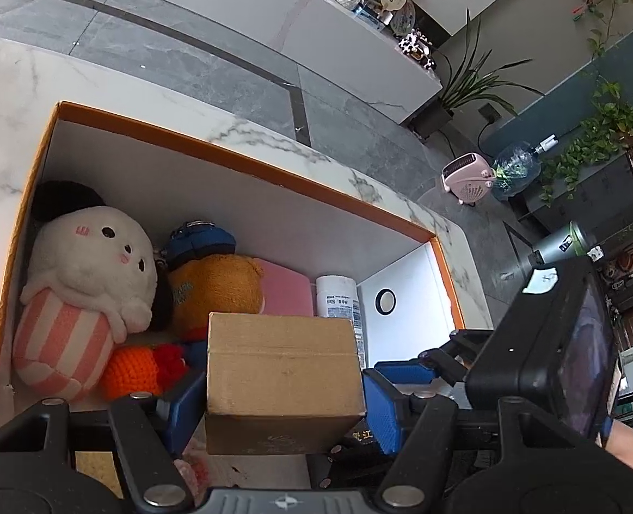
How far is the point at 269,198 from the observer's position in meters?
0.25

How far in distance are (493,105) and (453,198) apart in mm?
749

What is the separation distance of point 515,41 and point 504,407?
2.27 metres

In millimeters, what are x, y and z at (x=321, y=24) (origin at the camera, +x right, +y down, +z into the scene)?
(36, -902, 1394)

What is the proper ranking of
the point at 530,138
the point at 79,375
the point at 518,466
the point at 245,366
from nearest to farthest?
the point at 518,466
the point at 245,366
the point at 79,375
the point at 530,138

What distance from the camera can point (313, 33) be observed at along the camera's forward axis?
142.8cm

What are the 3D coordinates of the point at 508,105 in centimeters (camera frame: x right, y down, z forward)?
(88.4, -69.8, 162.5)

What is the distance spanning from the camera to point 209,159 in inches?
8.32

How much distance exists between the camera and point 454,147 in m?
2.27

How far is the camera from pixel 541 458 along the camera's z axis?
0.06 m

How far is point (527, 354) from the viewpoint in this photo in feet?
0.40

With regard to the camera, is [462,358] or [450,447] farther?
[462,358]

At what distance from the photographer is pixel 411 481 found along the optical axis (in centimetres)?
6.3

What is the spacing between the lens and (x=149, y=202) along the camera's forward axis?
0.23 meters

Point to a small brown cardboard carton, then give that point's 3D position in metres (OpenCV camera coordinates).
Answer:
[284,369], at (-0.011, 0.037, 0.133)

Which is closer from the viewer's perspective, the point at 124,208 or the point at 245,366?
the point at 245,366

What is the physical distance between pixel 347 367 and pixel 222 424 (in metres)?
0.05

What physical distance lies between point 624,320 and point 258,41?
4925 millimetres
